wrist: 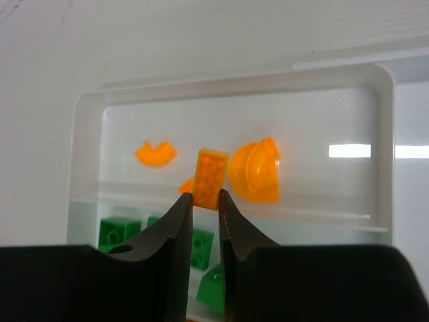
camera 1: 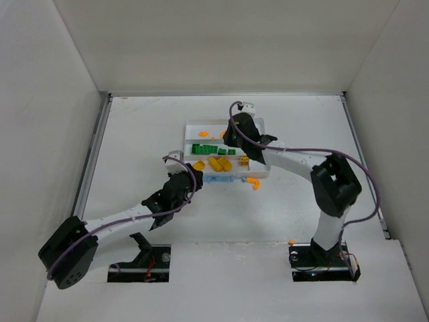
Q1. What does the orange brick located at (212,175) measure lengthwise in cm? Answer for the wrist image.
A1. 3.2 cm

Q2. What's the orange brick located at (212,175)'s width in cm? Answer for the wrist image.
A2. 1.6 cm

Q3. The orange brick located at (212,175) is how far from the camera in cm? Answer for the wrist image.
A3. 14.4 cm

